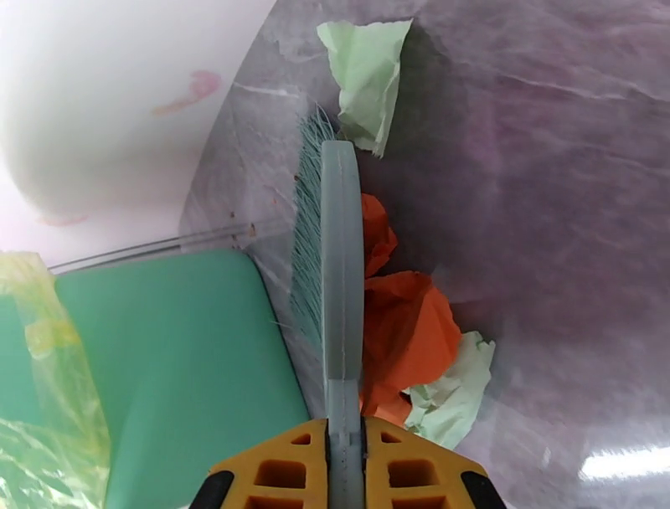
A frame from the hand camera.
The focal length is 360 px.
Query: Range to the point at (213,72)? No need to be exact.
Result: Approximately 22cm
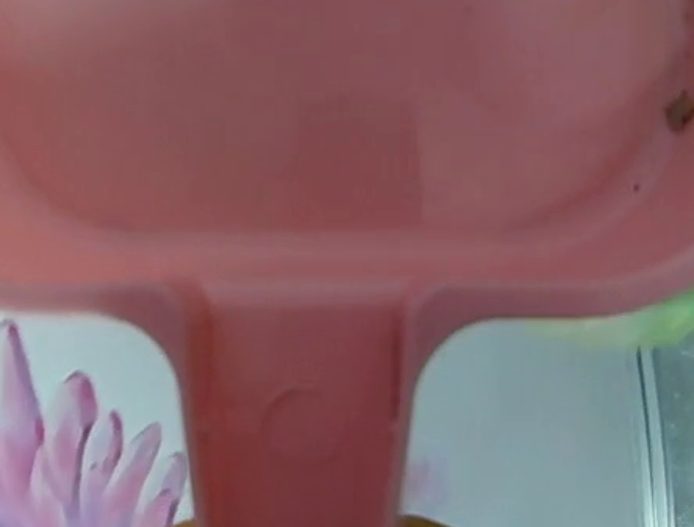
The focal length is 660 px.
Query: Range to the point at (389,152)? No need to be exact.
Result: Approximately 11cm
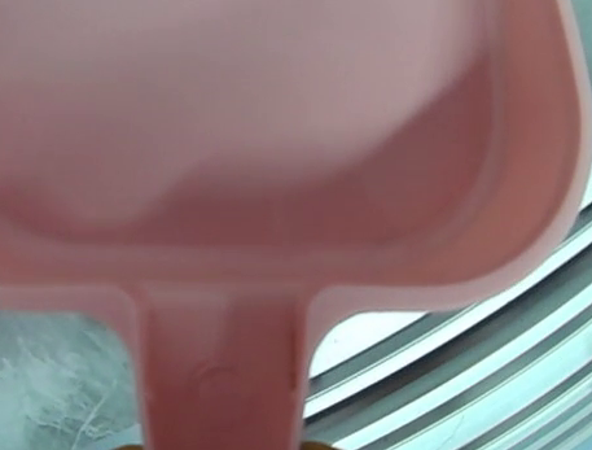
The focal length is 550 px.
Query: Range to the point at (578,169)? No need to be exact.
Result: Approximately 8cm
